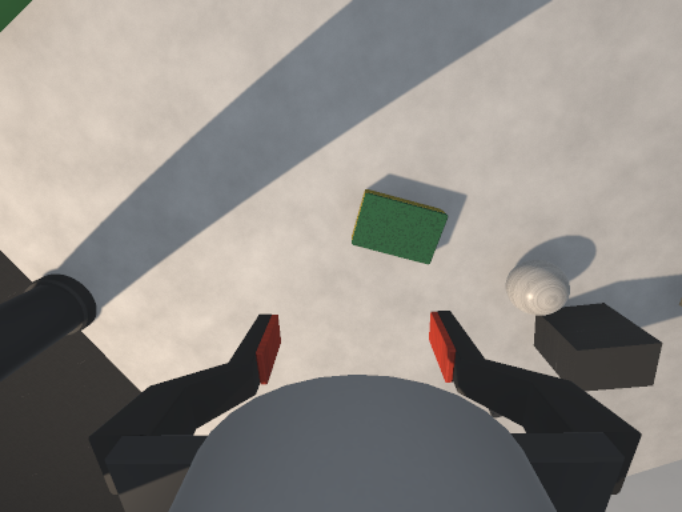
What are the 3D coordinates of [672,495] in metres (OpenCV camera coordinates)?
(0.633, 0.457, 0.623)

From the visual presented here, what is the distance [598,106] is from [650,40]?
0.069m

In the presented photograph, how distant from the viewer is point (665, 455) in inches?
20.44

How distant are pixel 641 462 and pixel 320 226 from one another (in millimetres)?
642

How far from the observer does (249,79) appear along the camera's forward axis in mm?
358

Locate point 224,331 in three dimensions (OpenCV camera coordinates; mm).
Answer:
(-170, 110, 476)

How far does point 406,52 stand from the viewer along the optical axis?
0.343m

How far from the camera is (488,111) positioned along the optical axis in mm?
359

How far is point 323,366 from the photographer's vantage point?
1.605 ft

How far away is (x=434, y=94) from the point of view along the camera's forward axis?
35.5cm

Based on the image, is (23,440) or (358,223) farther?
(23,440)

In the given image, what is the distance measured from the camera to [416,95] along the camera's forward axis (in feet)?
1.169

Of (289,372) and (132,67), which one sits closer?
(132,67)

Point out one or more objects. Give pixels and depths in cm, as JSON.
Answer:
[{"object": "sponge", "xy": [398, 227], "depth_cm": 37.7}, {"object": "ball", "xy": [537, 287], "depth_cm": 36.4}, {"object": "block", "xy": [597, 347], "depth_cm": 35.8}]

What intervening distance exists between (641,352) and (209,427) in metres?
0.605

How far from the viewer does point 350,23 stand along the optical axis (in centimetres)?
33.6

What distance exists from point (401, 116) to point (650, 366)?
39.0 centimetres

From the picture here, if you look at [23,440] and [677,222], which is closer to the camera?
[677,222]
